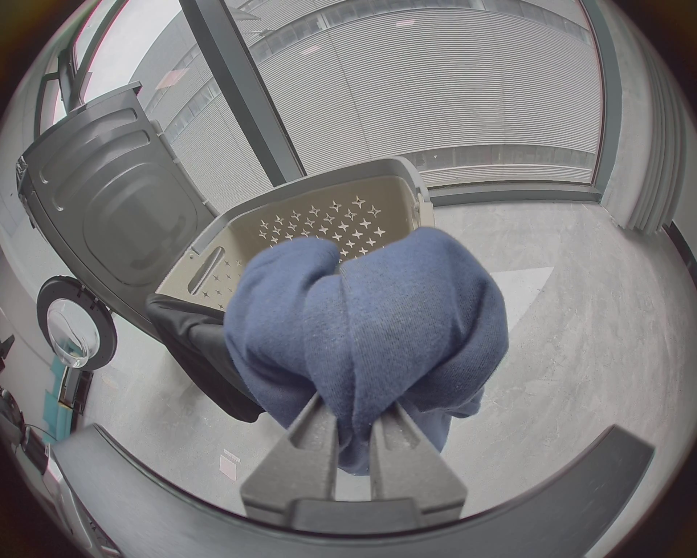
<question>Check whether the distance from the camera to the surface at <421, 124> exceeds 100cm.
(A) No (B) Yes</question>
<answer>(A)</answer>
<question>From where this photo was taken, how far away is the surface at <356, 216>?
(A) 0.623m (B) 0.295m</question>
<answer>(B)</answer>
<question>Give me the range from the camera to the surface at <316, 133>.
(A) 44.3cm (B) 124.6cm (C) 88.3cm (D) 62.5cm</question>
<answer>(D)</answer>
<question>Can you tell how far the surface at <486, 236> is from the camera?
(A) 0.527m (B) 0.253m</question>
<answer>(A)</answer>
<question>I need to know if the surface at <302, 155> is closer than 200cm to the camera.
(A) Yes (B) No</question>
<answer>(A)</answer>
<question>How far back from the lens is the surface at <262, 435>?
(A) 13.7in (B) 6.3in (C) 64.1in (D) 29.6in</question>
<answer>(A)</answer>
